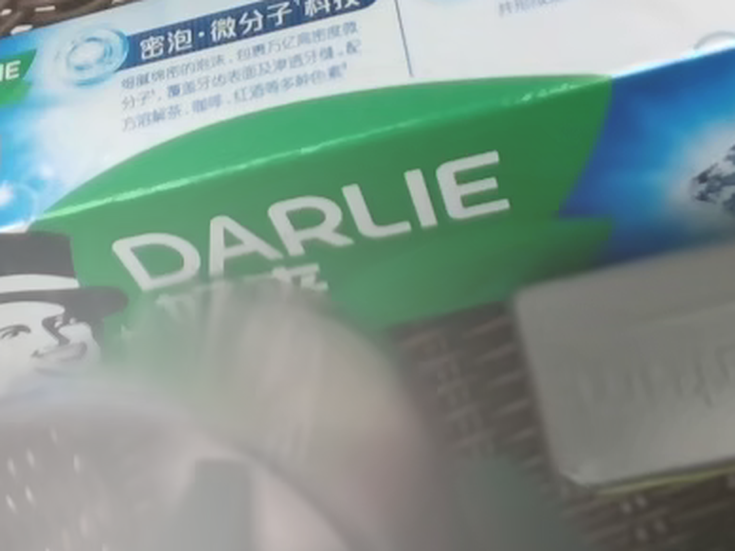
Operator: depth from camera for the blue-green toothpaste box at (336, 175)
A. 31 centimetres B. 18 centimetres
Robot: B. 18 centimetres
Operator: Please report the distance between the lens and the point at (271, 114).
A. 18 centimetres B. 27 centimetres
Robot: A. 18 centimetres
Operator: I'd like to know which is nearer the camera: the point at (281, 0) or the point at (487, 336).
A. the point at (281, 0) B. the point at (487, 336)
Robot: A. the point at (281, 0)
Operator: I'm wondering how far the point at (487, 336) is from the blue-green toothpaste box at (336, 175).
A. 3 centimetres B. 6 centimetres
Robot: B. 6 centimetres
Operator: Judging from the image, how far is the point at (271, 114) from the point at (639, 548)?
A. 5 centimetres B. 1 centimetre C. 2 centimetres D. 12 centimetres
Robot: D. 12 centimetres
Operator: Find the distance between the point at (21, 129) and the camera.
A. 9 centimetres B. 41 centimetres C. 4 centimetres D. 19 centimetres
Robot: D. 19 centimetres
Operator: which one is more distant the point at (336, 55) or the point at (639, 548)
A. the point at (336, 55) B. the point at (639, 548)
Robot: B. the point at (639, 548)
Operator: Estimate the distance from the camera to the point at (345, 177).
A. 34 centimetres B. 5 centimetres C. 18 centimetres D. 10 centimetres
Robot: C. 18 centimetres
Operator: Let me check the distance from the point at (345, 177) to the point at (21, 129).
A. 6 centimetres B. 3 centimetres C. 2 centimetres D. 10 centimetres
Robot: A. 6 centimetres
